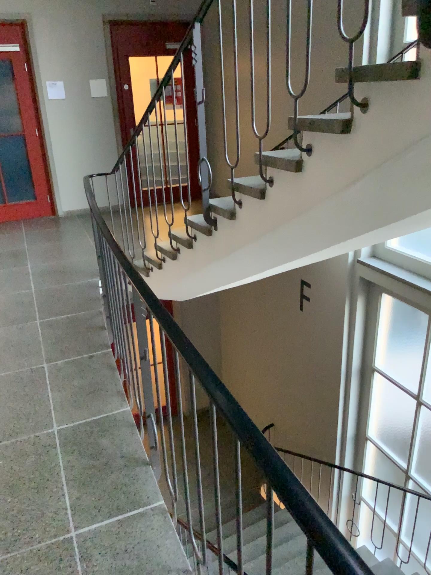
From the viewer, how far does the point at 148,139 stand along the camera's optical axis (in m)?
3.22

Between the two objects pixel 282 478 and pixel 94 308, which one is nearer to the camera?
pixel 282 478

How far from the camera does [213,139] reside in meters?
2.48

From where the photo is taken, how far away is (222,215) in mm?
2734

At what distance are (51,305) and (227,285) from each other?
1.42 metres

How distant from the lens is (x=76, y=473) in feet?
6.86

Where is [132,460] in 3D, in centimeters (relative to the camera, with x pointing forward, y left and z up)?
(215, 37, -81)

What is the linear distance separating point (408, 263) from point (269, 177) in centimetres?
243

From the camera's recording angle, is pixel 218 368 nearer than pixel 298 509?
No

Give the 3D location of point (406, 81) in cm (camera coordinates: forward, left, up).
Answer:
(139, -56, 58)

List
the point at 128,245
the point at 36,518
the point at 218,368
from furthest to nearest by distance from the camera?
the point at 218,368, the point at 128,245, the point at 36,518

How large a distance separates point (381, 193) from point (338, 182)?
0.16 meters

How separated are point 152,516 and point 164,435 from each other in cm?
30

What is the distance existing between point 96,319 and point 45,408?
1039 mm

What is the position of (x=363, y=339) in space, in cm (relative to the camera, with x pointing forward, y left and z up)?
(484, -151, -59)

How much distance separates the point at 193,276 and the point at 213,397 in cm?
238

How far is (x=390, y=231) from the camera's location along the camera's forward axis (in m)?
2.27

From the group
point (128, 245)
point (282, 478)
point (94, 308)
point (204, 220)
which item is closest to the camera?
point (282, 478)

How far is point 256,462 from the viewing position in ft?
3.01

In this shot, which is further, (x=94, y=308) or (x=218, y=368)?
(x=218, y=368)

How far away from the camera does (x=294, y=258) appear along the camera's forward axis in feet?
9.22

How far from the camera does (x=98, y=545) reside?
176 cm

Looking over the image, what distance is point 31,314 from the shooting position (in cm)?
367
